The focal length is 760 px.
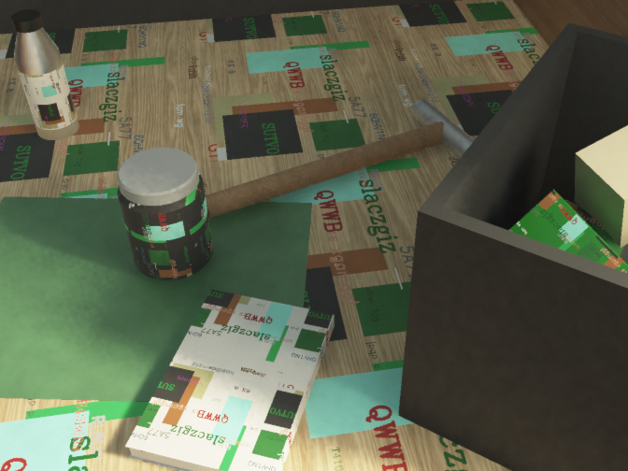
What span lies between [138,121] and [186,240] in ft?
0.988

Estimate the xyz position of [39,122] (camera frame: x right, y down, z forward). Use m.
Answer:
(-0.324, -0.133, 0.912)

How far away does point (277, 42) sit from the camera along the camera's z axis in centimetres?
110.2

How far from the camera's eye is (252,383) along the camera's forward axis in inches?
24.81

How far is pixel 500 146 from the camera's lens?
1.820 feet

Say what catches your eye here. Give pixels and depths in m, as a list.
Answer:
- jar (164,213): 0.682 m
- bottle (43,78): 0.871 m

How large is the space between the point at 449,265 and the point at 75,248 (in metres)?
0.441

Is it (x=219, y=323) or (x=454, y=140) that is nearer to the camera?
(x=219, y=323)

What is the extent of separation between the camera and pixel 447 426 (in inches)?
23.44

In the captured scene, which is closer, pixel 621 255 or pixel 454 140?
pixel 621 255

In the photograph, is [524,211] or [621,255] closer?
[621,255]

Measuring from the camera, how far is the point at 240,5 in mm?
1153

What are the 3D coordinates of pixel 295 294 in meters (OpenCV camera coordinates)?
(-0.017, 0.057, 0.727)

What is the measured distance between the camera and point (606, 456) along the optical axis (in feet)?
1.690

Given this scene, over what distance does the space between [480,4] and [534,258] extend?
33.11 inches

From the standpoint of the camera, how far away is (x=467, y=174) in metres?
0.504

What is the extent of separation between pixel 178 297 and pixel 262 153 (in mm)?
241

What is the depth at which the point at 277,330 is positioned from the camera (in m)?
0.673
